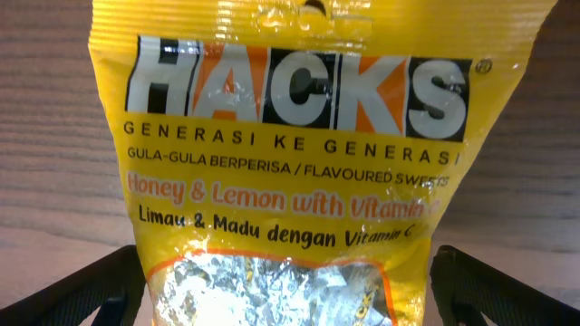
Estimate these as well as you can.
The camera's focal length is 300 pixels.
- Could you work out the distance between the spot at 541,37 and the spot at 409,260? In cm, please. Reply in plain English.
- The distance is about 7.5 cm.
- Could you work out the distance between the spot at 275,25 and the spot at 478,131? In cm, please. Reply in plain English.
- The distance is about 5.8 cm.
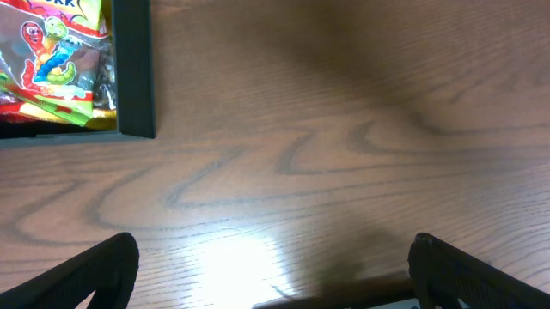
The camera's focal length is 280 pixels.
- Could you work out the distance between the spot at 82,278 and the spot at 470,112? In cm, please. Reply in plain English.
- The distance is about 41.0 cm.
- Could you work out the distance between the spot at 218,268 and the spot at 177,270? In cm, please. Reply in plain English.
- The distance is about 4.9 cm.
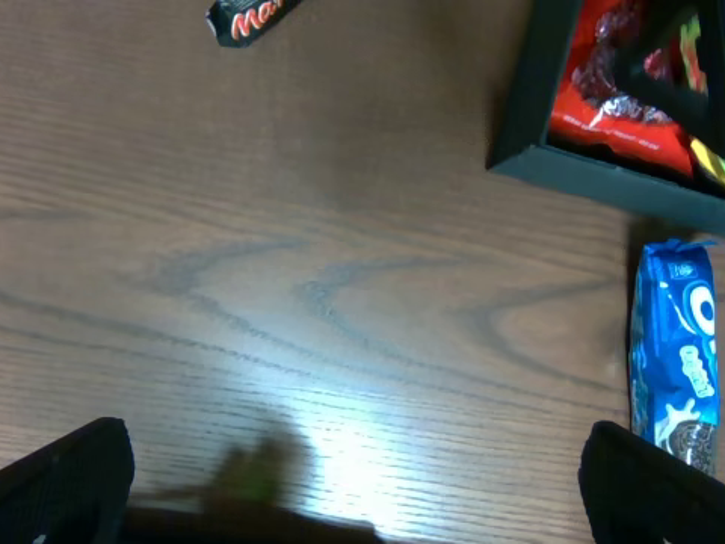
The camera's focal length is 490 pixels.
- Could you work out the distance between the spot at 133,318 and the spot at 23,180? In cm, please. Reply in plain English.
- The distance is about 11.5 cm.
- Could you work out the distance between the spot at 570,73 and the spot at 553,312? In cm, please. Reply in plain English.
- The distance is about 15.1 cm.
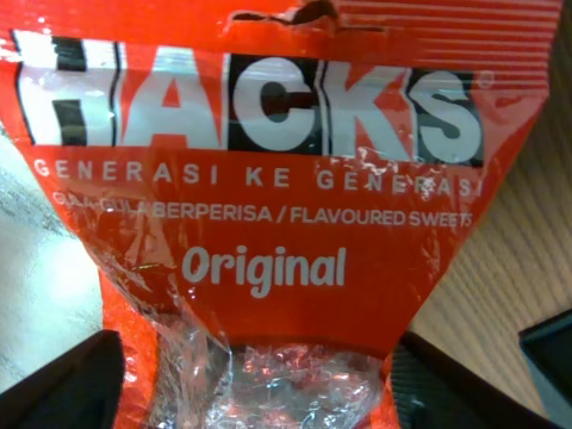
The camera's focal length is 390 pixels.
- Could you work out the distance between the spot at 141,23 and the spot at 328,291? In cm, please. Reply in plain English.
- The distance is about 5.5 cm.
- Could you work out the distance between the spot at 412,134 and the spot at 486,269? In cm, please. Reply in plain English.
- The distance is about 8.2 cm.
